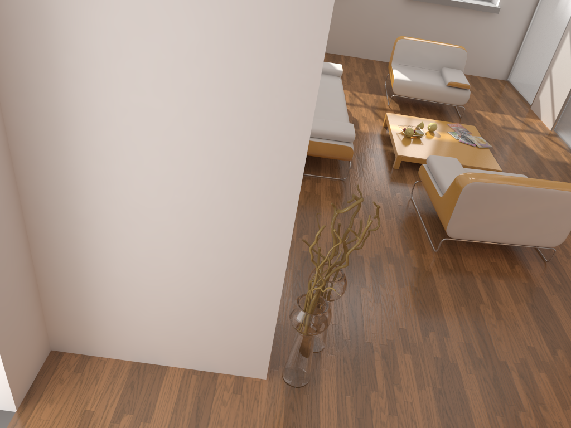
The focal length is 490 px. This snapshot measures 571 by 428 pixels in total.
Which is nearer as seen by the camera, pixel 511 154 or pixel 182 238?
pixel 182 238

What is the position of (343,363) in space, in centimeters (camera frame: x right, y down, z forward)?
(32, 83, 274)

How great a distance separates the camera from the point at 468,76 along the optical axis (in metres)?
7.47

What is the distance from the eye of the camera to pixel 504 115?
248 inches

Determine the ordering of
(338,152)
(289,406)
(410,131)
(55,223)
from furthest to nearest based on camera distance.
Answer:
(410,131) > (338,152) > (289,406) > (55,223)

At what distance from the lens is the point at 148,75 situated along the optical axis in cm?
169

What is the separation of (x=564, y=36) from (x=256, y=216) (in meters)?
5.83

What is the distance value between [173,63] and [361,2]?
241 inches

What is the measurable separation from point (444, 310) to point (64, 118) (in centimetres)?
250

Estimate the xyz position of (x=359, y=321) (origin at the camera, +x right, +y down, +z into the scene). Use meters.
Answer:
(0.45, 0.65, 3.01)

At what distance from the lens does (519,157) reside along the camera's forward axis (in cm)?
531

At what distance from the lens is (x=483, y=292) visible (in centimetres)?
339

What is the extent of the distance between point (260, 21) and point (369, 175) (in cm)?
310

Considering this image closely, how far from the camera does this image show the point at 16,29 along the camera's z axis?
163 centimetres

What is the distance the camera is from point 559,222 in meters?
3.51

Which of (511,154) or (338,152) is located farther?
(511,154)

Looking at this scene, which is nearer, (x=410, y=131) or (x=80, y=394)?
(x=80, y=394)

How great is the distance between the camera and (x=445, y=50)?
617 cm

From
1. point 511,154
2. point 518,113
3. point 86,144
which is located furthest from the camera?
point 518,113

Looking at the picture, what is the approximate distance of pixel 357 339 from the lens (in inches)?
114

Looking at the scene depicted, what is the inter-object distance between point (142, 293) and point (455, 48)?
5362 millimetres

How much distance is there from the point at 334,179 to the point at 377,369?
2.03 metres

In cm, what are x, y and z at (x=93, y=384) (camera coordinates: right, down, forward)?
(-94, 84, 242)
